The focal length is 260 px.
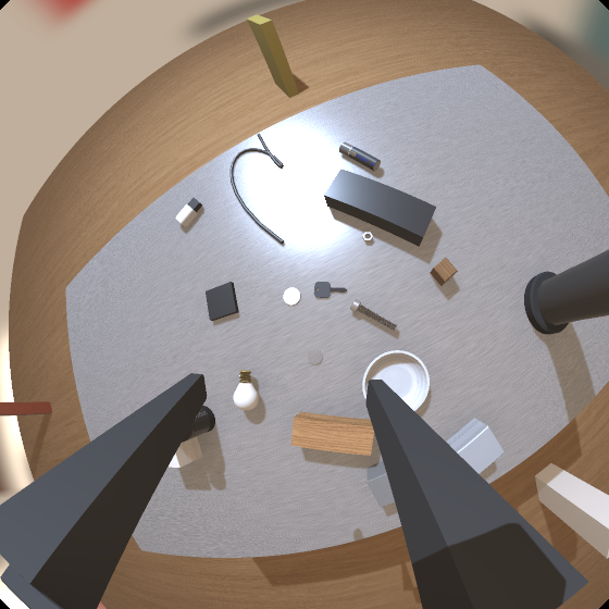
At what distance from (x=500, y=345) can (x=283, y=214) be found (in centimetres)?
37.3

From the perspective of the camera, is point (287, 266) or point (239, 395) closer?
point (239, 395)

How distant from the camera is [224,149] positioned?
1.50 m

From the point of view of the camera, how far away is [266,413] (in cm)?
34.3

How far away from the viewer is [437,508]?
0.04 m

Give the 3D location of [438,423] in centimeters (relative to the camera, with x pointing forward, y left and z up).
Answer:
(28.8, -17.4, -15.4)

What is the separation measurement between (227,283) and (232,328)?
0.225 ft

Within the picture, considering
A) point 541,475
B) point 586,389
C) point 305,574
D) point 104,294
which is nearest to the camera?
point 586,389

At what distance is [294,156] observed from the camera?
415 mm

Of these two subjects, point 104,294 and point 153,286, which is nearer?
point 153,286

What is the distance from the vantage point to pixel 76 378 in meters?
0.46

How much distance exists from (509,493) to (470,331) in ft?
4.08

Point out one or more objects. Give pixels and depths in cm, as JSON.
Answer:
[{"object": "bolt", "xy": [369, 313], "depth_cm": 32.5}, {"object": "coin", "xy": [291, 296], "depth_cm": 36.4}, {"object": "bowl", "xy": [400, 376], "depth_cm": 30.9}, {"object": "block", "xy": [333, 433], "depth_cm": 28.4}, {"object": "cube", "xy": [380, 484], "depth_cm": 25.1}, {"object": "bulb", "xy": [246, 393], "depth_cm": 32.4}]

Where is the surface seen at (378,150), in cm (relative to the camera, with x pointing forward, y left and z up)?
(37.9, -12.5, 25.9)

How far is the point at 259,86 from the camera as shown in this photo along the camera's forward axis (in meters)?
1.60

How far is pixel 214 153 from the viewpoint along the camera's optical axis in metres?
1.51

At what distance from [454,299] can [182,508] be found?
566 mm

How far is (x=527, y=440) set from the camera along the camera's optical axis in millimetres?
244
